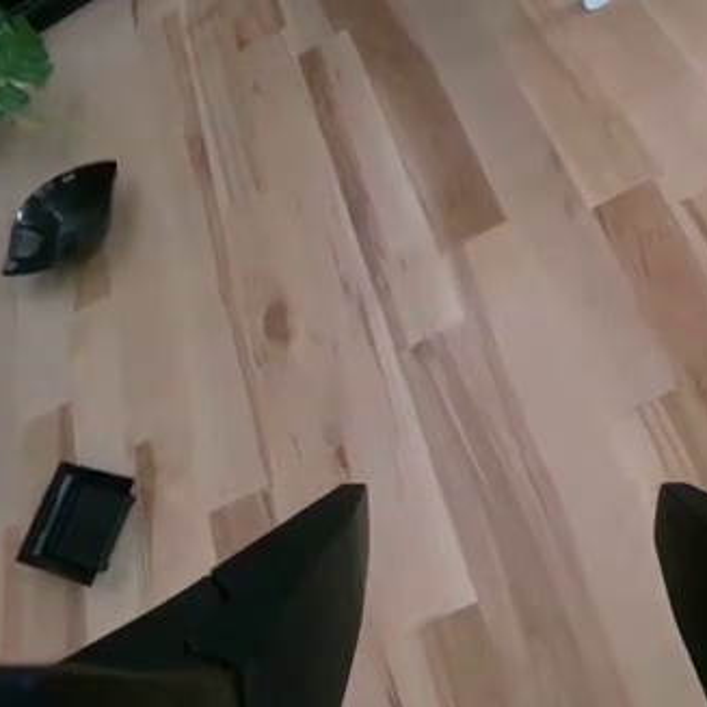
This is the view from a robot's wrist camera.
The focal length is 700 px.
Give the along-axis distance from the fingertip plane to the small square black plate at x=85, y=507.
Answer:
260mm
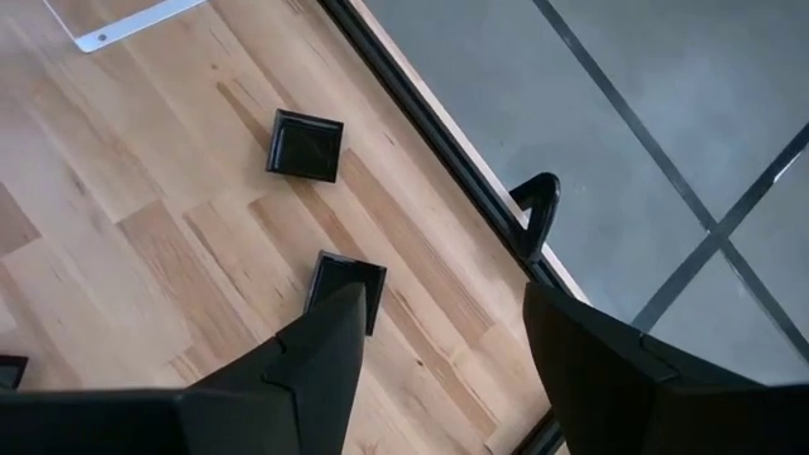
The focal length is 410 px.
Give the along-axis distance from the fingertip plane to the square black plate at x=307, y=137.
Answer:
292mm
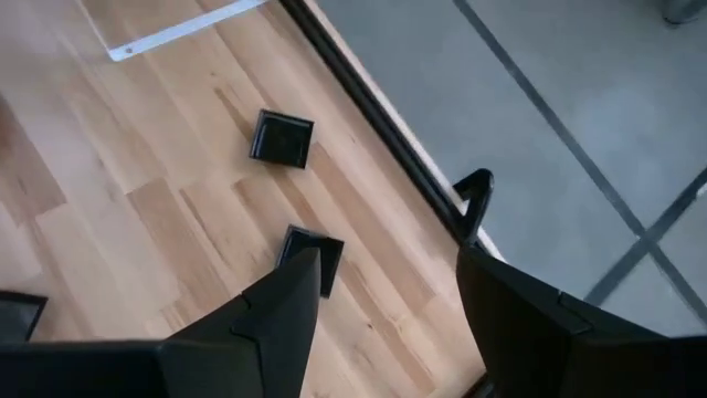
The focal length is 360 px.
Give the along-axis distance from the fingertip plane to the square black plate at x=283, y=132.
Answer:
315mm
